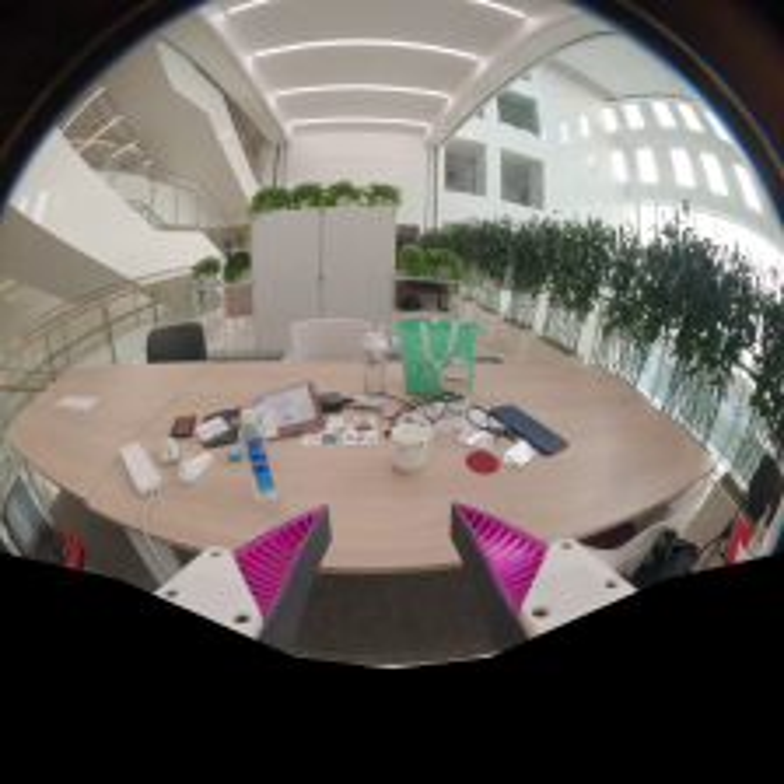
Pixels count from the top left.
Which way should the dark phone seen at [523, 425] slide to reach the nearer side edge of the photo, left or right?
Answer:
right
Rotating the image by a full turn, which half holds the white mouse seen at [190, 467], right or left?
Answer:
left
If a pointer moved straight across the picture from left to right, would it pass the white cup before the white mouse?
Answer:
no
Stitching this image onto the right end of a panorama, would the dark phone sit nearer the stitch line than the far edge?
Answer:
no
